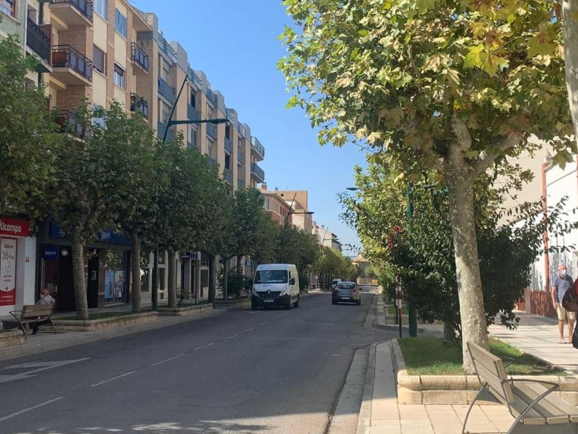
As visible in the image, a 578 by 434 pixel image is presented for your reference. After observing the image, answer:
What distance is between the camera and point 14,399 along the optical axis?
8847 millimetres

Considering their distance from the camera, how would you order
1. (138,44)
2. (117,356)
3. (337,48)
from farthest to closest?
1. (138,44)
2. (117,356)
3. (337,48)

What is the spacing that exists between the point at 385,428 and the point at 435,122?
3.87 metres

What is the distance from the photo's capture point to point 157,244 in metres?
26.2

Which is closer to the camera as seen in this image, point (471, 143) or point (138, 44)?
point (471, 143)

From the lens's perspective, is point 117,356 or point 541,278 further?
point 541,278

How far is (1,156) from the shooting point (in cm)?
1409

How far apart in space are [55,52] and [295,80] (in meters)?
21.6

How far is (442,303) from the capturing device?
35.9ft

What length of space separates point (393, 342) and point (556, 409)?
33.2 ft

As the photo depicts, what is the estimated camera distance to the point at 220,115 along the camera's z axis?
60.9 metres

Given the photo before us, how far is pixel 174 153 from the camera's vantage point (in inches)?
1063

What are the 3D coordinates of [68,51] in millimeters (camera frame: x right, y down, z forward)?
(-9680, -7258, 27991)

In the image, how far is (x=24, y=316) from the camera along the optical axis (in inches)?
659

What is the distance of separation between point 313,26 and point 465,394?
541cm

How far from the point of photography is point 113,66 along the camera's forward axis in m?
34.5

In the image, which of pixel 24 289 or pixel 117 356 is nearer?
pixel 117 356

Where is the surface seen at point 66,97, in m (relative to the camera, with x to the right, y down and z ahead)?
(-10.22, -5.48, 29.34)

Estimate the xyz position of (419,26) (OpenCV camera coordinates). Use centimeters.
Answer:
(159, -232, 798)

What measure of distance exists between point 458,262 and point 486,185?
4.19 m

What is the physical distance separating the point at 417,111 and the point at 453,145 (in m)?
0.77

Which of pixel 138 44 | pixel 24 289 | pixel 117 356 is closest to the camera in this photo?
pixel 117 356

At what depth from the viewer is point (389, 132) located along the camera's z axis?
8876 millimetres
